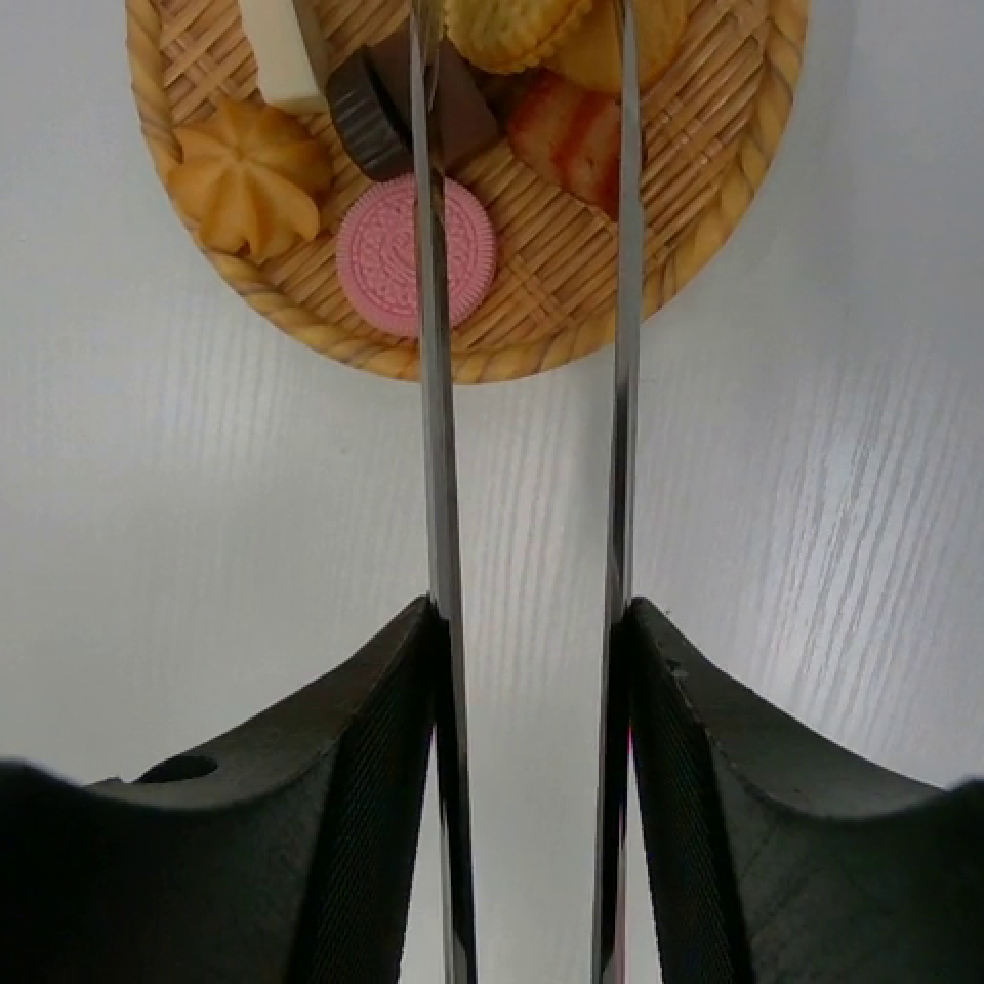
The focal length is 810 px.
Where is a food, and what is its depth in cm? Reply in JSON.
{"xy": [251, 175], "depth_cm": 21.0}
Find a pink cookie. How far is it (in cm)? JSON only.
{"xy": [374, 247], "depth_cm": 21.6}
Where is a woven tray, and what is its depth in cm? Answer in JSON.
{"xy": [720, 107], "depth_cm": 20.0}
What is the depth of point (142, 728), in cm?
28.4
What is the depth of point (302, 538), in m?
0.26
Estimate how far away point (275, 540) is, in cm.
26.1
